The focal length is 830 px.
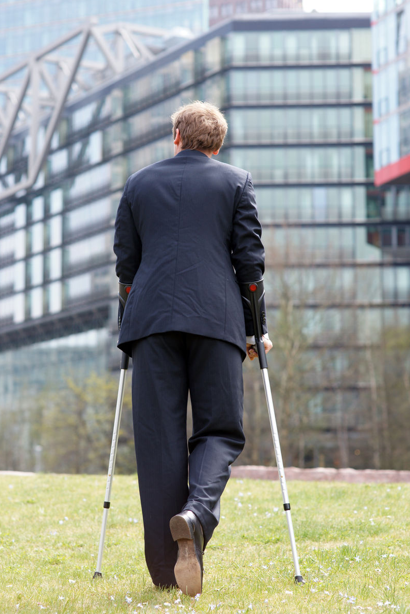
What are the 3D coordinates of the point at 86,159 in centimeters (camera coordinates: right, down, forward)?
(-1114, -1388, 7771)

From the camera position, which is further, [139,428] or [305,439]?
[305,439]

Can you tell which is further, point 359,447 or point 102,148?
point 102,148

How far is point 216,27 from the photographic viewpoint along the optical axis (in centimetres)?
6869

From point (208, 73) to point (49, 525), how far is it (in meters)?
65.5

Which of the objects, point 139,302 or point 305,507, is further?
point 305,507

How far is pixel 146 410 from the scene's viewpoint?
4.17 meters

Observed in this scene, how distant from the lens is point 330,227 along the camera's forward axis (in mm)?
66420

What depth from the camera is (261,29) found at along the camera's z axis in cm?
6844

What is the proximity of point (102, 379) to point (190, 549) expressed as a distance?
2060 inches

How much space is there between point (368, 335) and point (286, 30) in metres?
27.2

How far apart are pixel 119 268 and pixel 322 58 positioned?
67.8 meters

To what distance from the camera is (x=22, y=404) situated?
234 ft

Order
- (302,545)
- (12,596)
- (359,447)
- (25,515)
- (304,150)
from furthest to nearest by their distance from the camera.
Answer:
(304,150) > (359,447) > (25,515) > (302,545) > (12,596)

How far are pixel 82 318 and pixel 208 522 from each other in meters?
73.5

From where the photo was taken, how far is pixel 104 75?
76.9 metres

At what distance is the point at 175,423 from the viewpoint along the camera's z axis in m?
4.17

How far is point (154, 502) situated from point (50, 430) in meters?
50.4

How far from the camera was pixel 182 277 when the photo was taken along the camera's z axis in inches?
166

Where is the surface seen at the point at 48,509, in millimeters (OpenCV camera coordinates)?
(-1526, 1977, 8099)

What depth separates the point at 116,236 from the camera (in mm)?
4565

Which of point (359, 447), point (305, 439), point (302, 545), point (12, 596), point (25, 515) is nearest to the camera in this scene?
point (12, 596)

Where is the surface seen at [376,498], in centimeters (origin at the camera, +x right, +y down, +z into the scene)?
(175, 195, 847)
